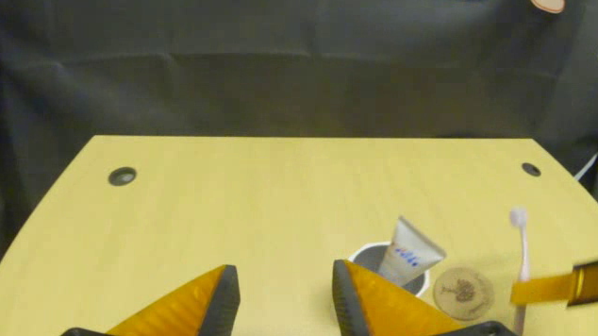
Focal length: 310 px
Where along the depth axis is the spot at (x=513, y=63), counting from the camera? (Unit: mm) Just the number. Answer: 602
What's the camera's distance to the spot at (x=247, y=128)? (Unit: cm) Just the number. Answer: 69.5
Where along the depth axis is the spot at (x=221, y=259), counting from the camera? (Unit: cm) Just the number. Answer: 40.0
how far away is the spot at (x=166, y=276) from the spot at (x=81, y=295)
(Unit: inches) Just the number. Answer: 5.3
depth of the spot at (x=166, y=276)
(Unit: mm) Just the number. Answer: 360
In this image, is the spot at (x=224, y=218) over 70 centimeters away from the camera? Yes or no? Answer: no
